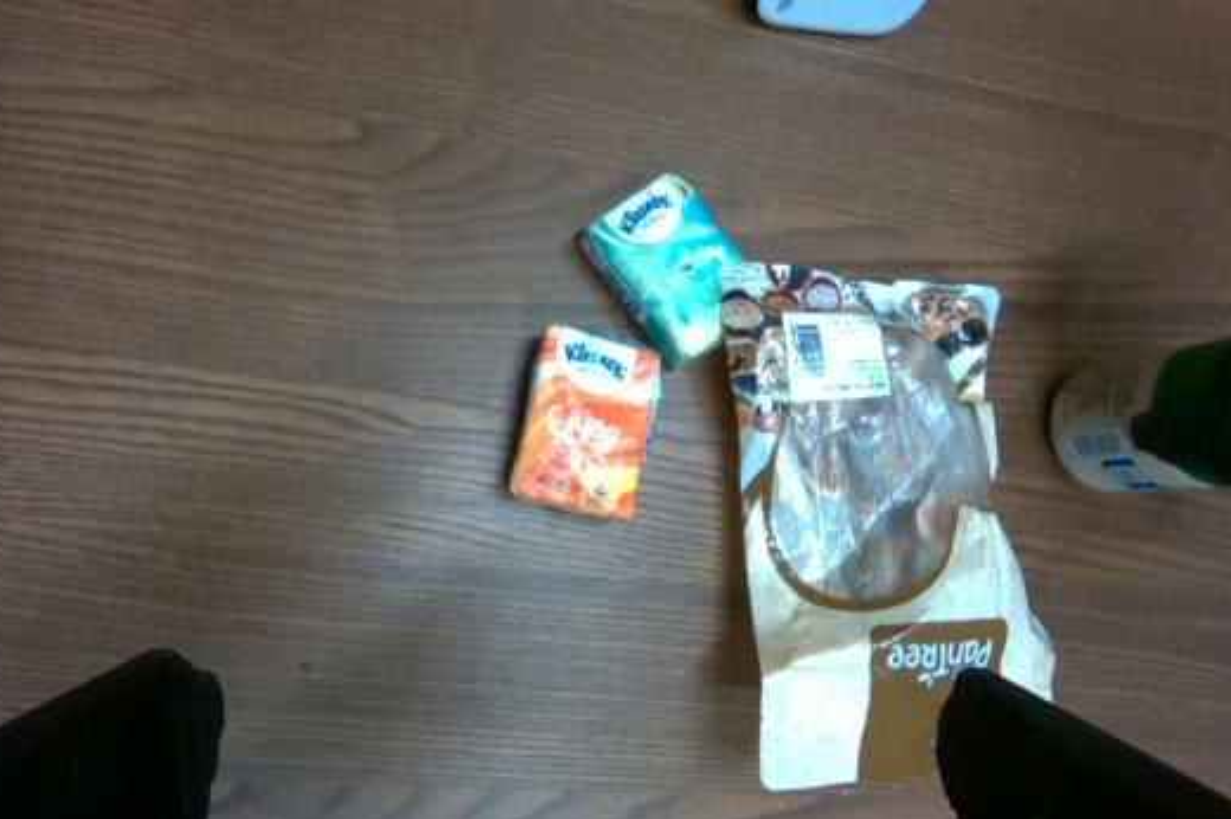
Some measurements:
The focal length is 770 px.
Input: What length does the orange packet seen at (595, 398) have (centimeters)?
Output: Around 7.1 cm.
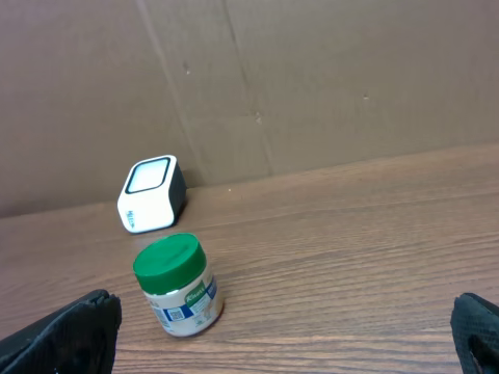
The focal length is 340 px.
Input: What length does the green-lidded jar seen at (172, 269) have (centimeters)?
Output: Around 10.0 cm.
